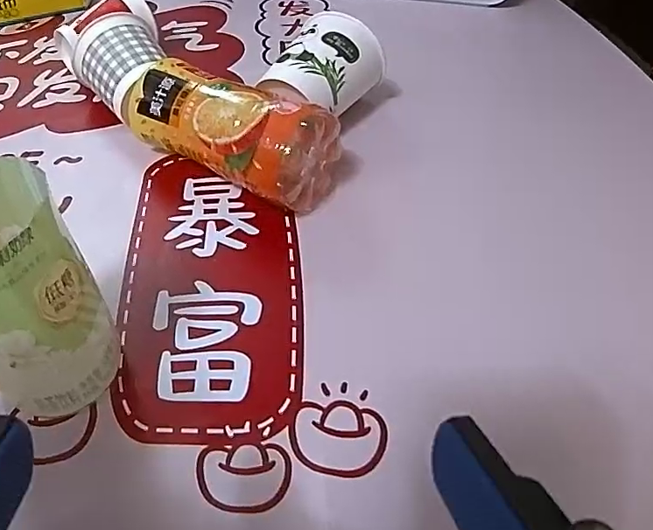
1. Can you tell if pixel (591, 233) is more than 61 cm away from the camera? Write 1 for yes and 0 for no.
0
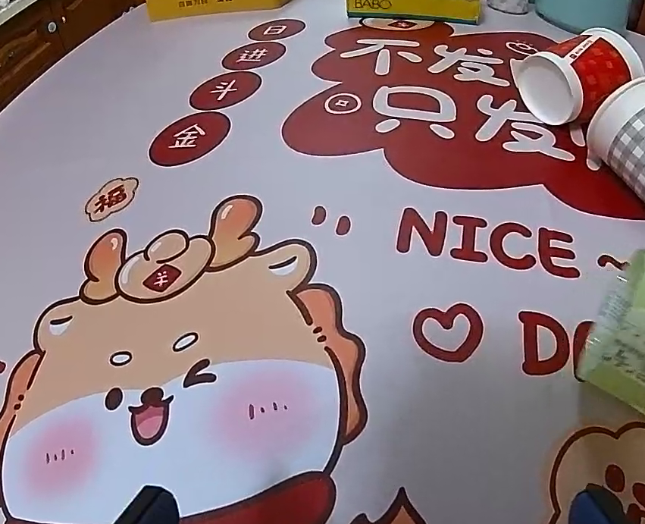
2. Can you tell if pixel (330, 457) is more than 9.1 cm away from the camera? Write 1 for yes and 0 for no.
1
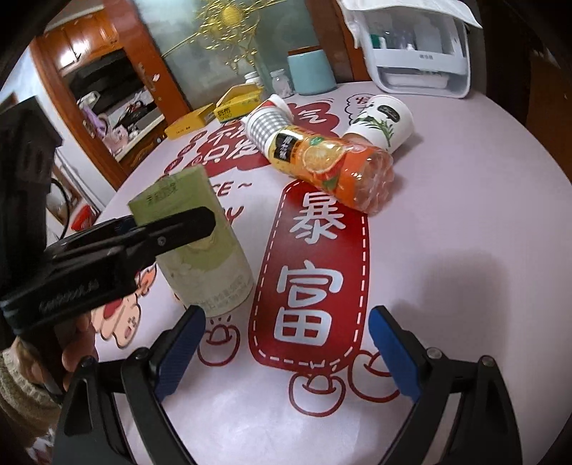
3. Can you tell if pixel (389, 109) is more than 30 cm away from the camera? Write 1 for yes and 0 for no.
0
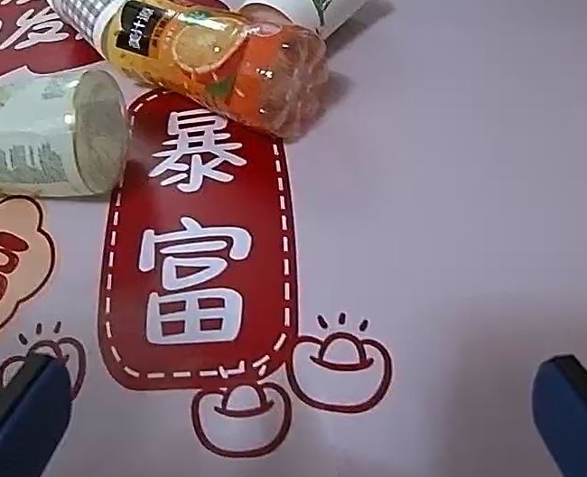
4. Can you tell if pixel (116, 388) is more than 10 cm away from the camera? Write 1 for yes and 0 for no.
1
